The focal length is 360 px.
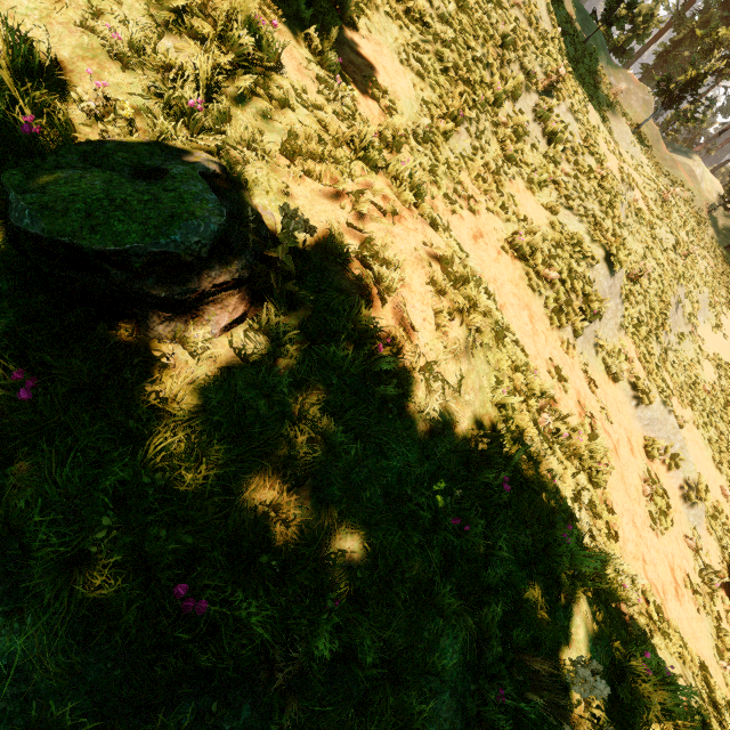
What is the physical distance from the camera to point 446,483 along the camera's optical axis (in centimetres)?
290

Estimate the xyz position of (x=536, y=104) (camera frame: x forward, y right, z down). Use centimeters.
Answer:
(1093, 514, -780)

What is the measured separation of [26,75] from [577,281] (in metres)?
10.0

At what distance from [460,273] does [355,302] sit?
1630mm

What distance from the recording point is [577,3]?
91.8ft

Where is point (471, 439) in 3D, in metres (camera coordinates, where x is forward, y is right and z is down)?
(3.26, 0.95, 0.67)

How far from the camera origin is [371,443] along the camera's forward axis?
2.62m

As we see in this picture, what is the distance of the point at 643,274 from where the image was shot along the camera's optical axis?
47.9 feet

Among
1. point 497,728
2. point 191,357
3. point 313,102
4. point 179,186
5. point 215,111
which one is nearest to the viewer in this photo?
point 179,186

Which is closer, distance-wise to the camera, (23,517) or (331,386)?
(23,517)

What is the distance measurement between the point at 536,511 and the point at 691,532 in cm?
1067

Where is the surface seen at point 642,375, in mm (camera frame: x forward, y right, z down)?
(11133, 8471, 331)

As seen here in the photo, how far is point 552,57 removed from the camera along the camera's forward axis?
1205cm

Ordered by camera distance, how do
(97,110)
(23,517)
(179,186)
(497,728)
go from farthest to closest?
(97,110)
(497,728)
(179,186)
(23,517)

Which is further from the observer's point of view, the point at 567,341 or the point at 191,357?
the point at 567,341

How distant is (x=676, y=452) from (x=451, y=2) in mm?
13391

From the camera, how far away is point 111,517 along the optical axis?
1.72 m

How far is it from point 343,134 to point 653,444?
1151cm

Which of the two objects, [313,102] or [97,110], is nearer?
[97,110]

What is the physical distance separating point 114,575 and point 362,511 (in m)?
1.37

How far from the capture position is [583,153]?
11641mm

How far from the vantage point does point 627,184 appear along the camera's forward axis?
1546cm

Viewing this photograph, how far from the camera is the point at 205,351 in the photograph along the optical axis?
2.31m
